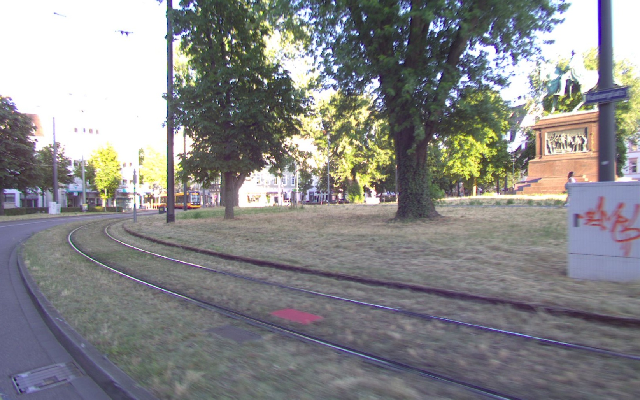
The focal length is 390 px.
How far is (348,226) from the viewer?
13554 millimetres

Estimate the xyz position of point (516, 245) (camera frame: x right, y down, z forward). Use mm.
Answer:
(3834, 866, 7833)

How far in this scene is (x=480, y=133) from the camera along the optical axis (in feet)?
43.6

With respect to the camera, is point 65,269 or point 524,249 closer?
point 524,249

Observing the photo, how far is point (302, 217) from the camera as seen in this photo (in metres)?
18.7

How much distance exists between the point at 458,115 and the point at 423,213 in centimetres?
342

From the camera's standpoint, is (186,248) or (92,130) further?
(92,130)

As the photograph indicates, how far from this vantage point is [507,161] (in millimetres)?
48611

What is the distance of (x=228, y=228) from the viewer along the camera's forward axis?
46.4 ft

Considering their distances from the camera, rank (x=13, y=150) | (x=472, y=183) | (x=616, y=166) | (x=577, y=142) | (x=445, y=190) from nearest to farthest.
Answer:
(x=616, y=166) → (x=445, y=190) → (x=577, y=142) → (x=13, y=150) → (x=472, y=183)

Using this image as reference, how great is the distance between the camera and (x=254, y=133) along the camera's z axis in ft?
67.5

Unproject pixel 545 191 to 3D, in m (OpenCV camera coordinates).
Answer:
(16.16, -0.63, 28.76)

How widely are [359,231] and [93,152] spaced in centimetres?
5896

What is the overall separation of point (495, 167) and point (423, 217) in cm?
4018

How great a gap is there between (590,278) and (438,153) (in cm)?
1087

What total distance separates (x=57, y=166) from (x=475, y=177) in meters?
51.7

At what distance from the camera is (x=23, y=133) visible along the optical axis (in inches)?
1496

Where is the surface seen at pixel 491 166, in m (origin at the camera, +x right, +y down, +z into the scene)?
(21.30, -4.09, 49.43)

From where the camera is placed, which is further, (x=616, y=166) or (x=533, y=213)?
(x=533, y=213)

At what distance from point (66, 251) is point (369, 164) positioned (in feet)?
174

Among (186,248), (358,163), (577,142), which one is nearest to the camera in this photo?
(186,248)

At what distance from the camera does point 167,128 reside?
19.2 metres

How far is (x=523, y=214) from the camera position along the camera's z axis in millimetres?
14399
